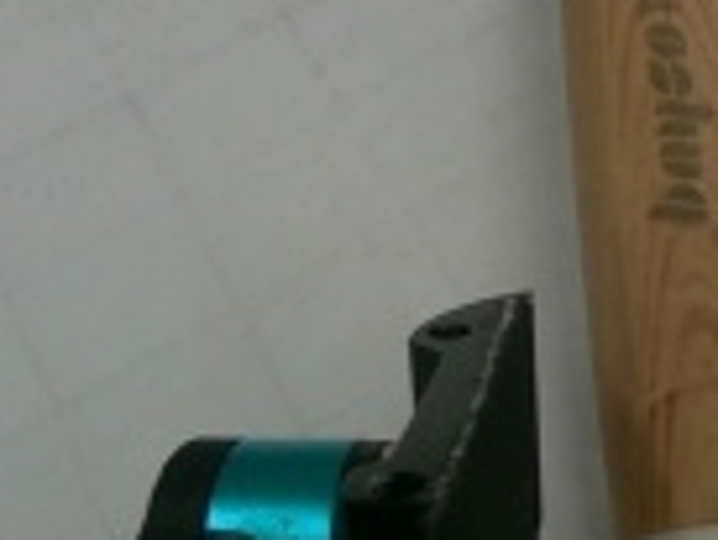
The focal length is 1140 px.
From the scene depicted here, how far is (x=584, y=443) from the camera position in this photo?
125mm

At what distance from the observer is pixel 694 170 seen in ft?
0.375

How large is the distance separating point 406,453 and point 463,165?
0.078 meters

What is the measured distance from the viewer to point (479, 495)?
77mm

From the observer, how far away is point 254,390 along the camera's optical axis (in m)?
0.141

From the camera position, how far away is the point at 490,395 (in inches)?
3.29

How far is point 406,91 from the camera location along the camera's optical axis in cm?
15.6

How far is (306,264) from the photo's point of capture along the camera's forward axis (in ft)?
0.482

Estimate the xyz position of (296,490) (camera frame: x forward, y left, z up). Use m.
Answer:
(0.080, 0.004, -0.015)

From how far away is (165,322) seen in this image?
14.9cm

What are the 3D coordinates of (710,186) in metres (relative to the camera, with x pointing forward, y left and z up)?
(0.113, -0.036, 0.009)

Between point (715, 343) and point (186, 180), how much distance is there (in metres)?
0.079

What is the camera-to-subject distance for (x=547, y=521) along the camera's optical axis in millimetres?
122

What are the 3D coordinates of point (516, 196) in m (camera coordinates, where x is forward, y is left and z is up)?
(0.143, -0.020, 0.009)

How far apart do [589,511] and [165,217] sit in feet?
0.225
